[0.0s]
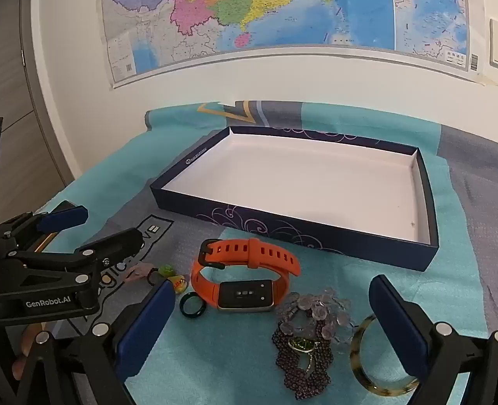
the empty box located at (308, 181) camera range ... 0.27 meters
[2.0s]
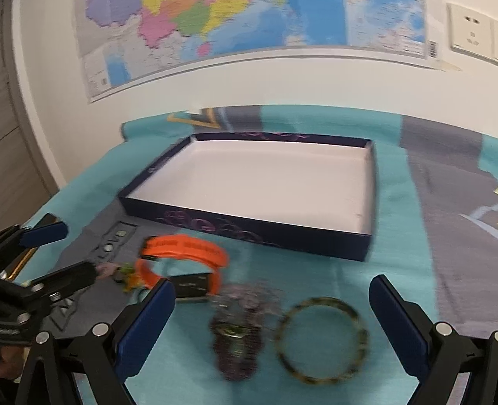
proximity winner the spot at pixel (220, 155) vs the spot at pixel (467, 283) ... The spot at pixel (467, 283)
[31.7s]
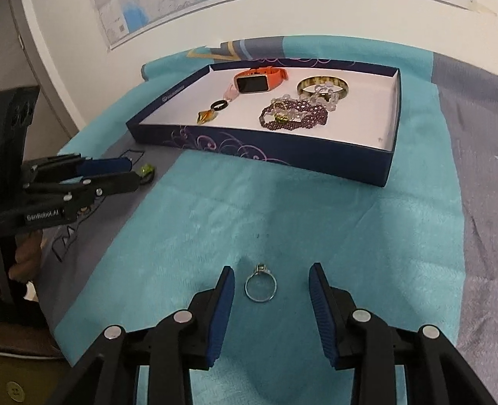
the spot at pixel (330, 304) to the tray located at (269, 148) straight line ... 0.13 meters
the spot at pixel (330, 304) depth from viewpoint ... 0.08 meters
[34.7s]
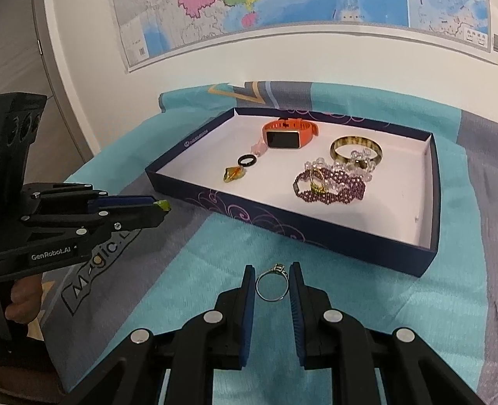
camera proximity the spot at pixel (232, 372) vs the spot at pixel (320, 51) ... The spot at pixel (232, 372)
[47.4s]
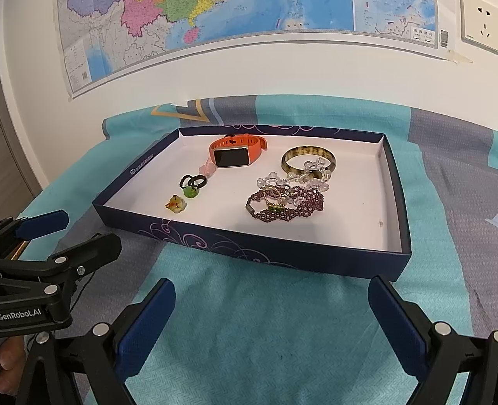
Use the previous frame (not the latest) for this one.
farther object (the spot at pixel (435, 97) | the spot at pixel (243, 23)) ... The spot at pixel (243, 23)
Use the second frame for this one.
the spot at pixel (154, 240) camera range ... 0.16 meters
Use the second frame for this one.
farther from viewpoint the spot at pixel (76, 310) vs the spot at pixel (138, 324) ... The spot at pixel (76, 310)
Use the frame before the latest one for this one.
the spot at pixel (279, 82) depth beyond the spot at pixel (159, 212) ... 0.22 meters
